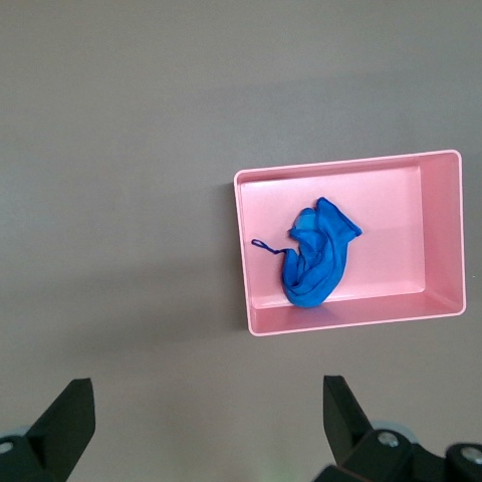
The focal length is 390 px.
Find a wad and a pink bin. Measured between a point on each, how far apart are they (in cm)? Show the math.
Wad: at (317, 263), depth ≈ 62.6 cm
Pink bin: at (443, 236), depth ≈ 59.7 cm
Gap across the image ≈ 19.4 cm
Depth gap = 62.6 - 59.7 = 2.9 cm
Straight-line distance = sqrt(gap across the image^2 + depth gap^2) = sqrt(19.4^2 + 2.9^2) = 19.6 cm
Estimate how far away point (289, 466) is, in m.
0.71
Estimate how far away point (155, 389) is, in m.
0.69
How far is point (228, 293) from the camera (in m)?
0.67
